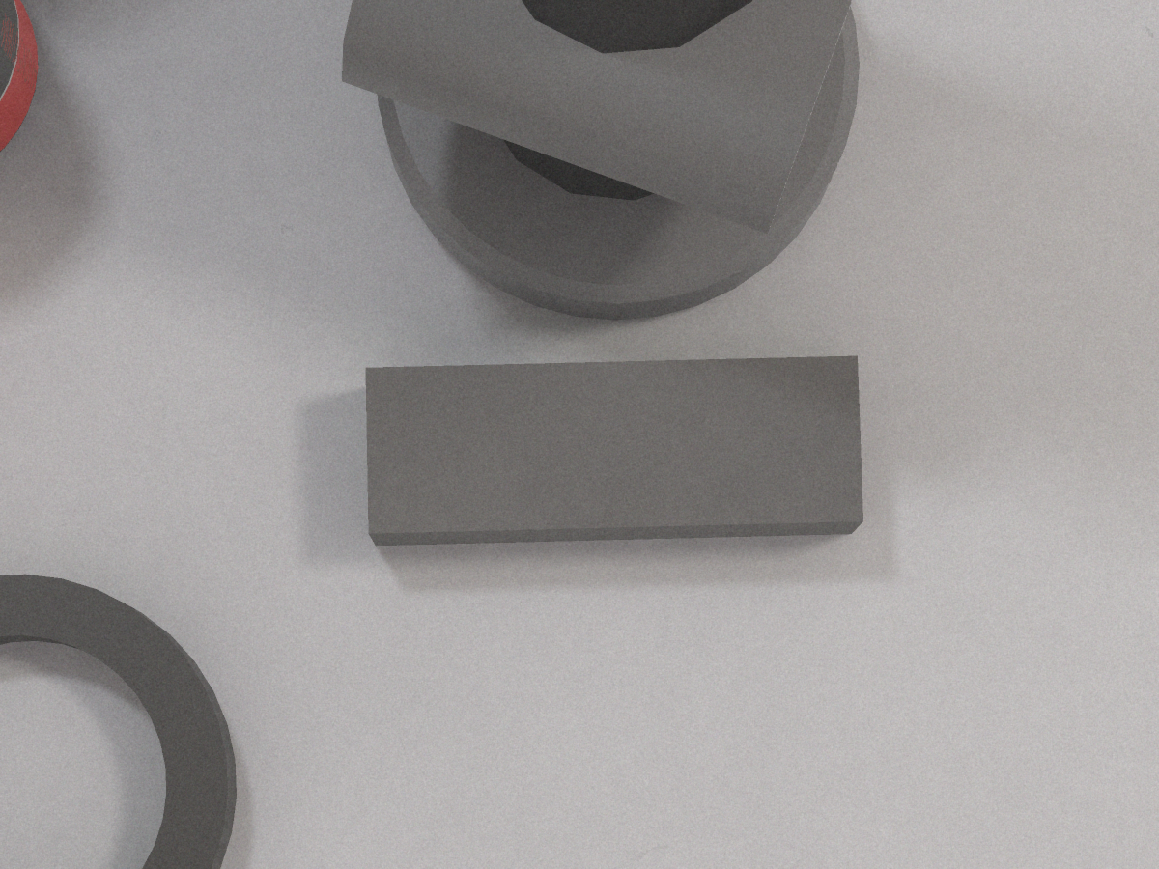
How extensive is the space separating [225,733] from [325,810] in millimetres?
34

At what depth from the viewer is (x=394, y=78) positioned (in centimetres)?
75.2

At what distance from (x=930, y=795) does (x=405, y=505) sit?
156mm

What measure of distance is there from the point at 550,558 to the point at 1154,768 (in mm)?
165

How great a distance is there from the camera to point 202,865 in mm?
846

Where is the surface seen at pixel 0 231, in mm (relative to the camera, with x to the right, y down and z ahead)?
(-151, -53, 889)

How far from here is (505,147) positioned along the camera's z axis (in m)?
0.857

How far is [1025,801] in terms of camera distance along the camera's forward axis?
87.3 centimetres

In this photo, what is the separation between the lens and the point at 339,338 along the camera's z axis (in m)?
0.886

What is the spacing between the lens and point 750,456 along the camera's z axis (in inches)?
33.42

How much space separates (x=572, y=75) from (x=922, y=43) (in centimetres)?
19.0

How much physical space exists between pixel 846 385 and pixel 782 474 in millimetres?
28

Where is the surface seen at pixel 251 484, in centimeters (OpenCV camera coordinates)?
(-8.5, 1.3, 88.2)

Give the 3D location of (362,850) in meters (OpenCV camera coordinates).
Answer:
(-0.056, 0.106, 0.870)

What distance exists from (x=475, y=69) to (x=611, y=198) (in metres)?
0.123

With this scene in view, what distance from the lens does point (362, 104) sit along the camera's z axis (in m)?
0.894

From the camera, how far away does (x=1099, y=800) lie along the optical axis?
87.3 centimetres

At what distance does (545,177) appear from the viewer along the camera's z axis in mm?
855
